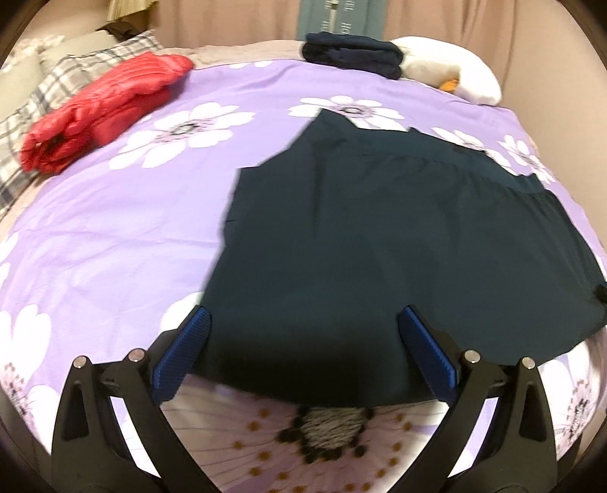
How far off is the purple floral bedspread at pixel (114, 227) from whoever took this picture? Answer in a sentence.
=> The estimated depth of the purple floral bedspread at pixel (114, 227) from the camera is 18.4 centimetres.
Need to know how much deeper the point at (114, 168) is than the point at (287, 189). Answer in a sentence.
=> The point at (114, 168) is farther from the camera than the point at (287, 189) by 8.6 centimetres.
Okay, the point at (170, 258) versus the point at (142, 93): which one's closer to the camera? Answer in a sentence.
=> When the point at (170, 258) and the point at (142, 93) are compared by distance to the camera, the closer is the point at (170, 258).
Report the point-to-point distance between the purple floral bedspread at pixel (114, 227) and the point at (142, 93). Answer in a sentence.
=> A string stretched from the purple floral bedspread at pixel (114, 227) to the point at (142, 93) would measure 43.5 centimetres.
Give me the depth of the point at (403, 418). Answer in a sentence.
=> In this image, the depth of the point at (403, 418) is roughly 9.6 centimetres.
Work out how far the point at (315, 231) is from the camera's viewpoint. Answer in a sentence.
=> The distance from the camera to the point at (315, 231) is 15.8 centimetres.
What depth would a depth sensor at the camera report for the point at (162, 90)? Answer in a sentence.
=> Seen from the camera, the point at (162, 90) lies at a depth of 43.4 centimetres.
